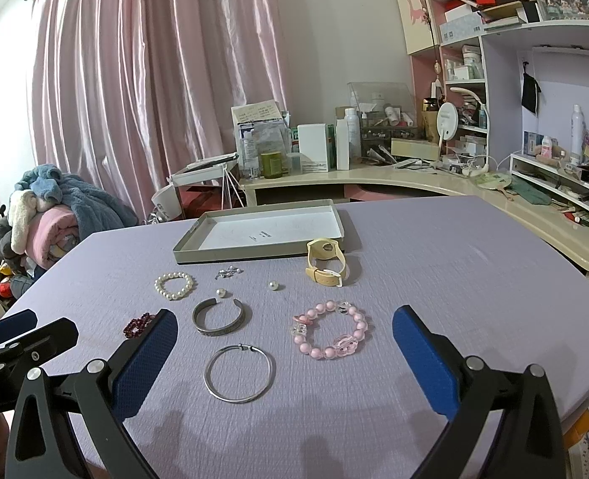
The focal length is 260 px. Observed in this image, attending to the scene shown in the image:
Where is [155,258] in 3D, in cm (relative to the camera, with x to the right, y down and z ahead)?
(-28.0, 3.8, 47.0)

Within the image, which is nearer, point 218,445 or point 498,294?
point 218,445

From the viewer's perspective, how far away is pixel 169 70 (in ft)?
3.253

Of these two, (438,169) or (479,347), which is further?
(438,169)

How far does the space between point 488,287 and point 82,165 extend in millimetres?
1816

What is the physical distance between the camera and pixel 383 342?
0.814ft

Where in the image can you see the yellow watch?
(324,262)

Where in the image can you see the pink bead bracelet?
[330,334]

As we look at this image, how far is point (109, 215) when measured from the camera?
1045 mm

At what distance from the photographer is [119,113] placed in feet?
3.310

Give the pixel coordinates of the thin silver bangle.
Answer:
(240, 373)

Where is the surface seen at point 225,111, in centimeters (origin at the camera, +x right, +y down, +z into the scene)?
(-33.3, -62.8, 112.9)

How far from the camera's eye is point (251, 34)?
965mm

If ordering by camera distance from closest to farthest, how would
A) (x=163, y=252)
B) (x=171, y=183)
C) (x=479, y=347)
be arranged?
(x=479, y=347) < (x=163, y=252) < (x=171, y=183)

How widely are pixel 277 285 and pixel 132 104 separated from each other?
4.102 feet

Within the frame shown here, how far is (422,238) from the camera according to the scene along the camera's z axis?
42.9cm

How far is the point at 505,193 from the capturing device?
0.609 metres

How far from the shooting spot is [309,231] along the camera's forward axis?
1.642 feet

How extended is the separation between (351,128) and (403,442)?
1.153 m

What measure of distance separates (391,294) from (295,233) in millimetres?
236

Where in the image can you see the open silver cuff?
(219, 320)
